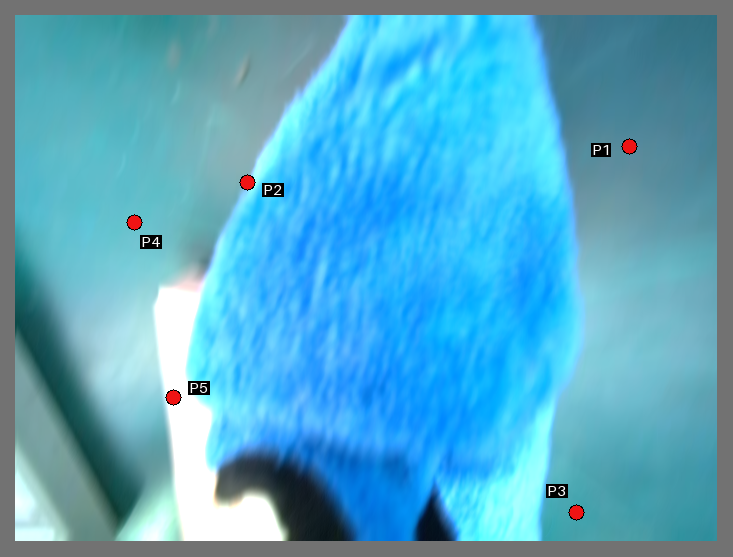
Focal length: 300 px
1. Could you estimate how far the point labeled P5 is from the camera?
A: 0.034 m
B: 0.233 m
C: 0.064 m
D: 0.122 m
D
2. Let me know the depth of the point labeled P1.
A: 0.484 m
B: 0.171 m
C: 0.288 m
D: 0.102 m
D
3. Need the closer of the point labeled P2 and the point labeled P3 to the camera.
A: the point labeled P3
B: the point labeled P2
B
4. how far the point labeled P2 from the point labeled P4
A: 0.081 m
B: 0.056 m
B
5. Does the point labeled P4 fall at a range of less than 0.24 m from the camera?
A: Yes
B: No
A
